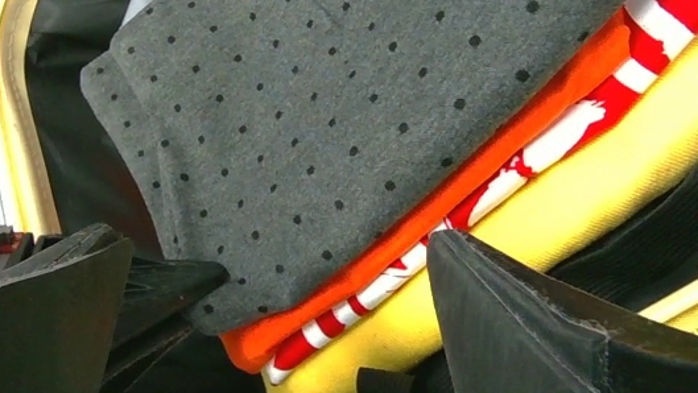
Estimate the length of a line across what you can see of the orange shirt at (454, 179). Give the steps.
True size ≈ 20.7 cm
Edge pixels: (232, 361), (629, 37)
Size in the image = sqrt((629 - 232)^2 + (361 - 37)^2) = 512 px
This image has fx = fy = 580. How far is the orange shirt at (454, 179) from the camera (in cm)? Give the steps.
Distance from the camera = focal length * true size / size in the image = 580 * 20.7 / 512 = 23.4 cm
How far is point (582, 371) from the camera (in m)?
0.072
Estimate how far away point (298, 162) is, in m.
0.255
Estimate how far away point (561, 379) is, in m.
0.078
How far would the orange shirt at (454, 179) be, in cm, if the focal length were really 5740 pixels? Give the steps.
Distance from the camera = focal length * true size / size in the image = 5740 * 20.7 / 512 = 232.1 cm
